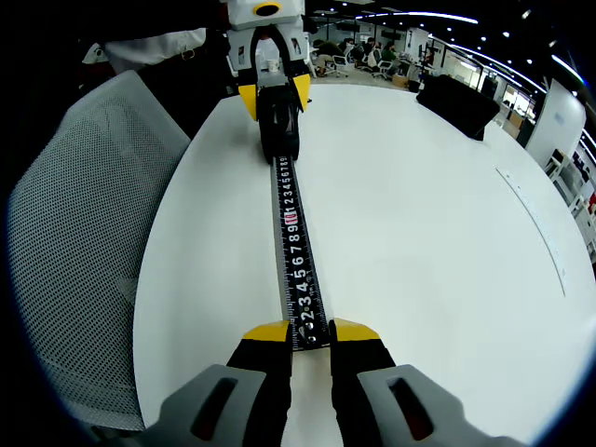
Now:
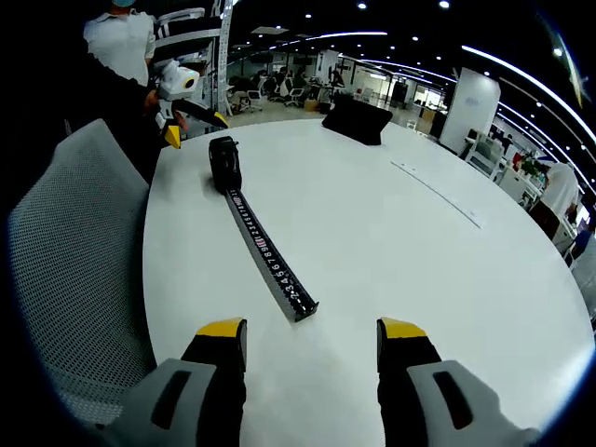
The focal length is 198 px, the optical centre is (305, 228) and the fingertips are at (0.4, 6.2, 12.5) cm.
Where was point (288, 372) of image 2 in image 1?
out of view
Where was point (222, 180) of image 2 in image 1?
[270, 144]
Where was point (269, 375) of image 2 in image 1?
out of view
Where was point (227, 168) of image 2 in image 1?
[277, 125]
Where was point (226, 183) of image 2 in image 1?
[276, 149]
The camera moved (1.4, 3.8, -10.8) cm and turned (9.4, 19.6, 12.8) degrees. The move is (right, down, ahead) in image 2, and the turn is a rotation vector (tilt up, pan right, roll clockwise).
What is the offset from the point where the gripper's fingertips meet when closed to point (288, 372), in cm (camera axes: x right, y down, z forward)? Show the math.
In image 1: out of view, so can't triangulate
Estimated depth ≈ 13.8 cm
Right of the camera ≈ -1.5 cm
Down from the camera ≈ 12.5 cm
Offset = (right, down, depth) - fingertips = (-1.5, 12.5, 13.8) - (0.4, 6.2, 12.5) = (-1.9, 6.3, 1.3) cm
Between the fingers? no
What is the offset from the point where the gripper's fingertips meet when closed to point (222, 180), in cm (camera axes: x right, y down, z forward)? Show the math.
In image 1: (270, 144)
Lens distortion: too large to triangulate
Estimated depth ≈ 29.8 cm
Right of the camera ≈ -13.7 cm
Down from the camera ≈ -7.9 cm
Offset = (right, down, depth) - fingertips = (-13.7, -7.9, 29.8) - (0.4, 6.2, 12.5) = (-14.1, -14.1, 17.3) cm
Between the fingers? no
